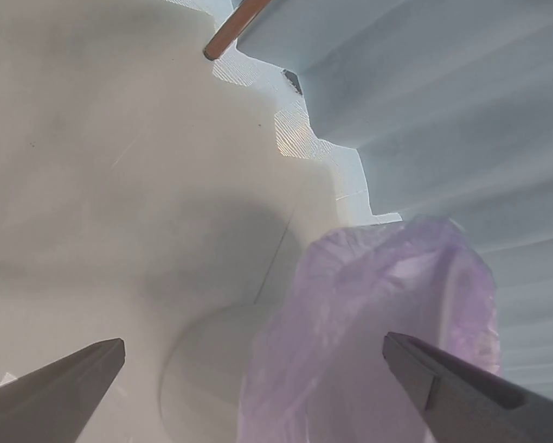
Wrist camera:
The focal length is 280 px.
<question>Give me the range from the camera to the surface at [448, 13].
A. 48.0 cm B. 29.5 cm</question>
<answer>B</answer>
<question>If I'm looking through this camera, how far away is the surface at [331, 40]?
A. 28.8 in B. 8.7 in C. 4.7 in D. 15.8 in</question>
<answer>D</answer>
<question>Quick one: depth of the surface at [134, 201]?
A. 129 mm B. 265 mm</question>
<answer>B</answer>
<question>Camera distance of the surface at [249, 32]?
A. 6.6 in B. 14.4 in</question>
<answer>B</answer>
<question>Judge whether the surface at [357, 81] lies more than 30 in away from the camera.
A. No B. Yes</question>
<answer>A</answer>
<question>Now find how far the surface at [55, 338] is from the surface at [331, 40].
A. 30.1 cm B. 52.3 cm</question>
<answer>B</answer>
